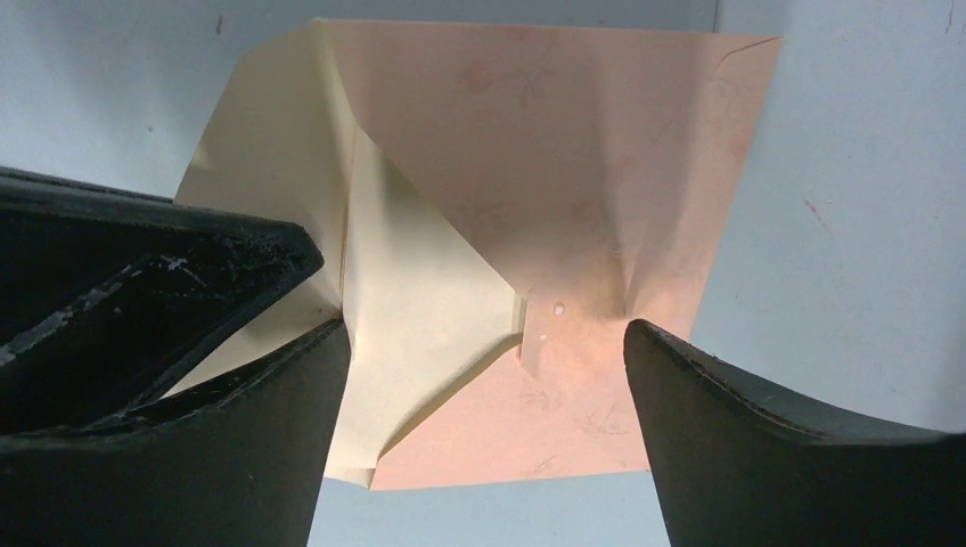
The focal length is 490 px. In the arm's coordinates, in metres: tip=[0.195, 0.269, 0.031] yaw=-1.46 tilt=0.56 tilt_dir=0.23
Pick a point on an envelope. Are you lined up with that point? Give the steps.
Envelope: at (570, 171)
Spot straight below the gripper: (485, 330)
Error right in the picture ≈ 0.023 m
Error up in the picture ≈ 0.048 m
Picture right, in the arm's axes = (cos(yaw), sin(yaw)) = (cos(-1.46), sin(-1.46)) = (0.111, -0.994)
Picture up, in the arm's axes = (-sin(yaw), cos(yaw)) = (0.994, 0.111)
Move = error right · picture right + error up · picture up = 0.023 · (0.111, -0.994) + 0.048 · (0.994, 0.111) = (0.050, -0.018) m
Goal = tip + move = (0.195, 0.269) + (0.050, -0.018) = (0.245, 0.251) m
Length of the move = √(0.050² + (-0.018)²) = 0.053 m
Lined up (within 0.02 m)? 0.053 ≥ 0.02, so no
